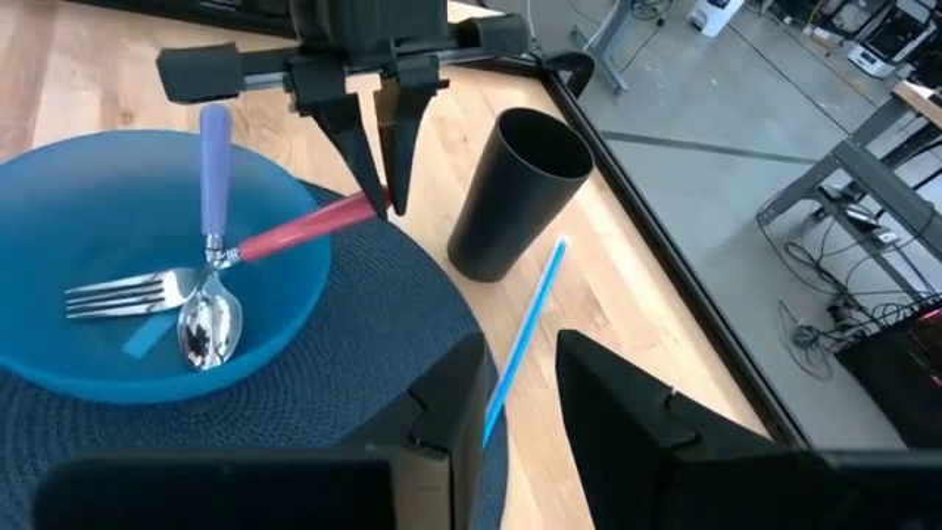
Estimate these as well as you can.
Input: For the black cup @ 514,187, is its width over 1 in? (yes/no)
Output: Yes.
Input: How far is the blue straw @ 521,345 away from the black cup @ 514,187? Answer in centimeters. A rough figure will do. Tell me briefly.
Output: The blue straw @ 521,345 and the black cup @ 514,187 are 13 cm apart.
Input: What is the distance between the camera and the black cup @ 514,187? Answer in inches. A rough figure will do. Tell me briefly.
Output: From where the picture was taken, the black cup @ 514,187 is about 13 in away.
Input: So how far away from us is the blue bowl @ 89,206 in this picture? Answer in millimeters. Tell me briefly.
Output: The distance between the lens and the blue bowl @ 89,206 is 272 mm.
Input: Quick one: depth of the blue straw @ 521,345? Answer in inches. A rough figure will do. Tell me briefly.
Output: From where the picture was taken, the blue straw @ 521,345 is about 15 in away.
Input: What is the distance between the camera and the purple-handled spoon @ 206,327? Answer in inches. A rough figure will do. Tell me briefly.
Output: The distance between the lens and the purple-handled spoon @ 206,327 is 11 in.
